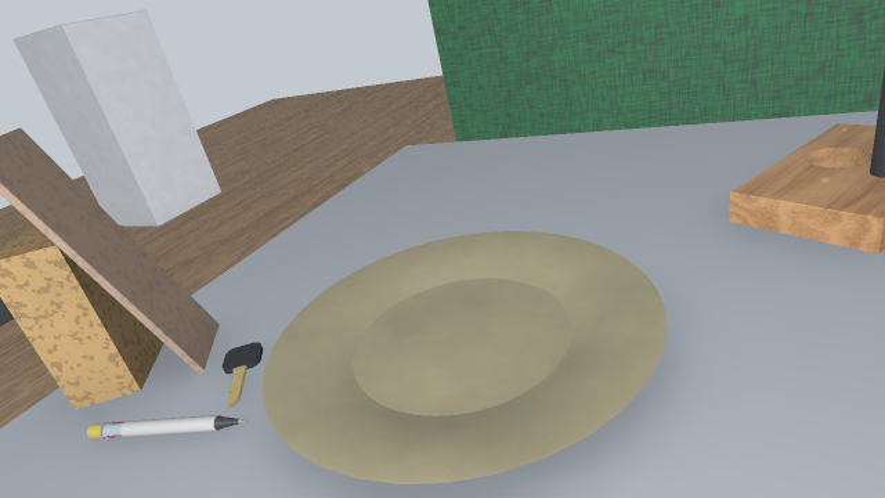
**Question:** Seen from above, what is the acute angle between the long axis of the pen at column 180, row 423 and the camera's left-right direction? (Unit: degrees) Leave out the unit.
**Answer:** 7

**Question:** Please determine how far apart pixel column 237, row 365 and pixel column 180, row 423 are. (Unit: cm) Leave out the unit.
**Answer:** 4.7

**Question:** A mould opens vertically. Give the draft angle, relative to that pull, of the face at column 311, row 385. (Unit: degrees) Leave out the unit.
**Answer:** 81

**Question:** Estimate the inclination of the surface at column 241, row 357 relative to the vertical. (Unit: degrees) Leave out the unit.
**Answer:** 89

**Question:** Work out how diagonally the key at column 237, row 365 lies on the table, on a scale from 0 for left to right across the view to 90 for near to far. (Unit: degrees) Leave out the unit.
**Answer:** 79

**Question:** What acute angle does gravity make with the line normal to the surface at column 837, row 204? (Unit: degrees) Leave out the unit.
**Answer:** 2

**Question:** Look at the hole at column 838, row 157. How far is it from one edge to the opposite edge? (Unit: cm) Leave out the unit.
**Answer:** 3.6

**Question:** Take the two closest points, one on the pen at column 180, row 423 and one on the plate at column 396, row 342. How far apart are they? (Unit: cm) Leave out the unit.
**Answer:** 1.5

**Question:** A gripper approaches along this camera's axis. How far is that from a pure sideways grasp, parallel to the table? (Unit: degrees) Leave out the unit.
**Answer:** 26

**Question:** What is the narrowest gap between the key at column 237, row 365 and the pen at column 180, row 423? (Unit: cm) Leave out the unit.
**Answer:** 1.0

